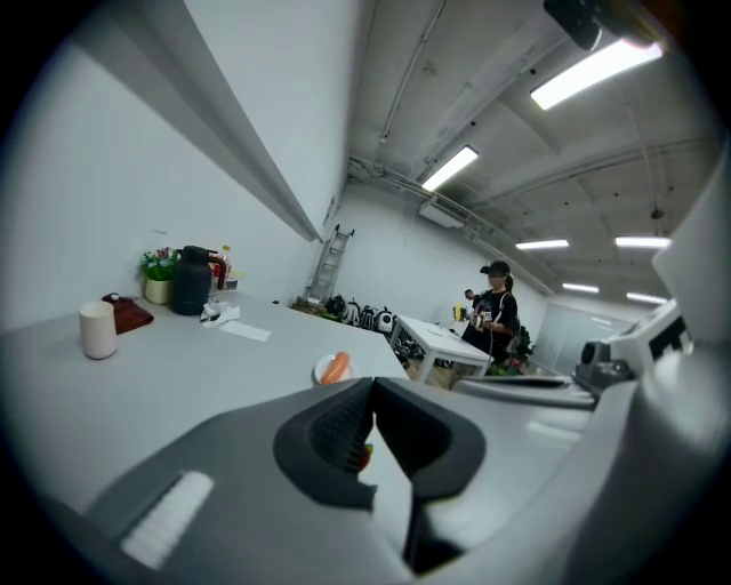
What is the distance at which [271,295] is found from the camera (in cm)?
167.4

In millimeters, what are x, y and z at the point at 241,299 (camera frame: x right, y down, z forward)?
(-587, 33, 707)

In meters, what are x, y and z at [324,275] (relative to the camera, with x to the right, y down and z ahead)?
(-0.816, -0.329, 3.299)

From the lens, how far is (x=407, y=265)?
358.5 cm

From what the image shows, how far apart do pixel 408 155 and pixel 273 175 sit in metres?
2.47

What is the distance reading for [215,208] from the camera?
601mm

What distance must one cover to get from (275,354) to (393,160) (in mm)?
3328

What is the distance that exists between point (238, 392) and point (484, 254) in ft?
16.52

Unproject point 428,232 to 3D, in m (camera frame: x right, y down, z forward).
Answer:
(1.381, -1.346, 3.612)

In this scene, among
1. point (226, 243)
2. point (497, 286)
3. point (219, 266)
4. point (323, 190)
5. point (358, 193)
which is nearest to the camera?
point (219, 266)

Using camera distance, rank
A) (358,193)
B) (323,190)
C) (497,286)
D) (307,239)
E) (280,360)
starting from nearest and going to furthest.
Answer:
(280,360)
(497,286)
(323,190)
(307,239)
(358,193)

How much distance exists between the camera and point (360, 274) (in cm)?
343.0

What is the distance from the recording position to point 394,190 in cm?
332.2

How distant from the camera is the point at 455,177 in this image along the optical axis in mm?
2567

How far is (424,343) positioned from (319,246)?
8.803ft

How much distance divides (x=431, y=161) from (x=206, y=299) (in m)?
3.15

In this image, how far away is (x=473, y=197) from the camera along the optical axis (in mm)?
2908

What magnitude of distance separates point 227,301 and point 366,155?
2.99 meters

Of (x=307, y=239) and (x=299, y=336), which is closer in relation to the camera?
(x=299, y=336)

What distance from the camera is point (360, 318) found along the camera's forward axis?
122.13 inches

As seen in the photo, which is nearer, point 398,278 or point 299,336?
point 299,336

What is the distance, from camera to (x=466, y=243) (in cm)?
379.3

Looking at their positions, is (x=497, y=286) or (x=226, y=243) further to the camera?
(x=497, y=286)
